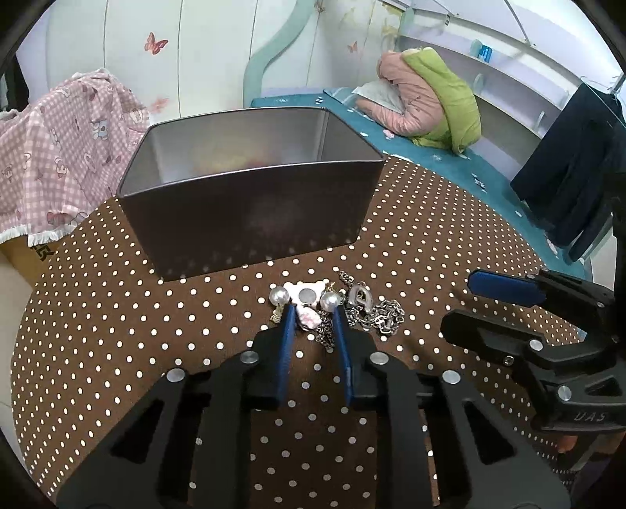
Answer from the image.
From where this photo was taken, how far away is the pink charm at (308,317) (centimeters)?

Roughly 12 cm

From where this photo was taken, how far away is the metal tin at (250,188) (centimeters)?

Roughly 11 cm

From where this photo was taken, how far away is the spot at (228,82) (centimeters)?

Roughly 103 cm

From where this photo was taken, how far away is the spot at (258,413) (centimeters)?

Roughly 9 cm

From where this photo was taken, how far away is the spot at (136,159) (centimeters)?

Roughly 10 cm

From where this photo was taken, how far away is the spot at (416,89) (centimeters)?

Roughly 92 cm

